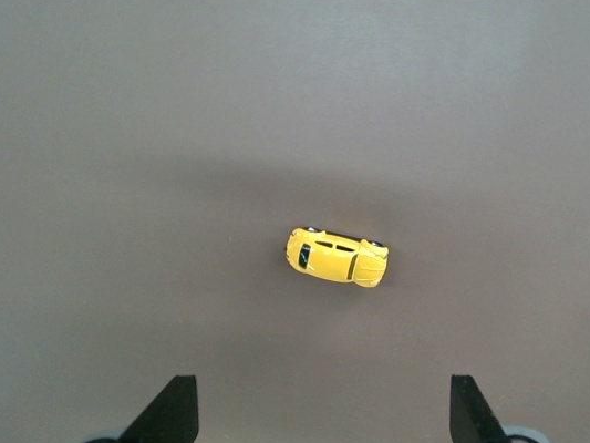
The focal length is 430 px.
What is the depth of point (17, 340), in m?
0.485
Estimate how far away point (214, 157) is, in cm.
42.9
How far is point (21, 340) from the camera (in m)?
0.485
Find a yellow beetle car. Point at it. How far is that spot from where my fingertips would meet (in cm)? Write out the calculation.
Where the fingertips would meet: pixel (325, 384), depth: about 16.4 cm
Yellow beetle car: pixel (324, 255), depth: about 41.4 cm
Ahead = object depth - fingertip depth = 41.4 - 16.4 = 25.0 cm
Right of the fingertips: about -1.6 cm
Down from the fingertips: about -3.0 cm
Distance = sqrt(ahead^2 + right^2 + down^2) = sqrt(25.0^2 + (-1.6)^2 + (-3.0)^2) = 25.2 cm
